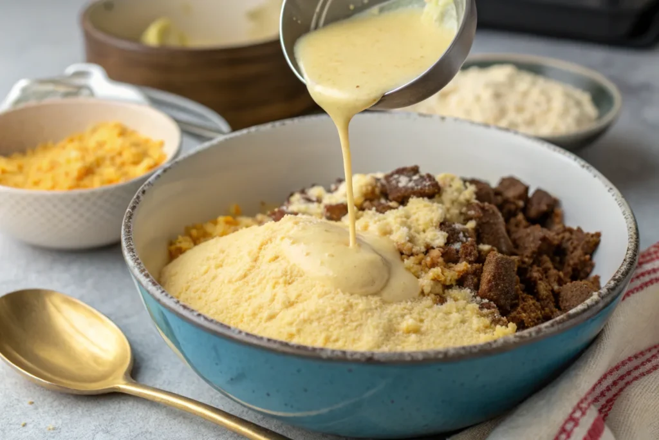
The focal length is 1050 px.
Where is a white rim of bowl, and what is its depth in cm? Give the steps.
Location: (386, 357)
Edge pixels: (129, 270), (631, 274)
Size in pixels = sqrt((631 - 129)^2 + (274 - 270)^2) = 502 px
Real size: about 23.5 cm
Distance from the camera = focal length * real size / size in pixels = 1050 * 23.5 / 502 = 49.2 cm
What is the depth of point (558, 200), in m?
0.644
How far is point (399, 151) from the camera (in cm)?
68.6
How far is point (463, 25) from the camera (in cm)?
54.0
